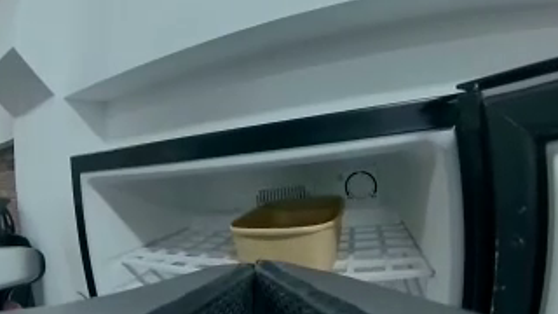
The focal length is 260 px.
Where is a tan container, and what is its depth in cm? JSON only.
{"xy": [288, 232], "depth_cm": 23.3}
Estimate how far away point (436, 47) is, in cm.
52.8
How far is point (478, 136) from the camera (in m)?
0.121
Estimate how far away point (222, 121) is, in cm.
70.9
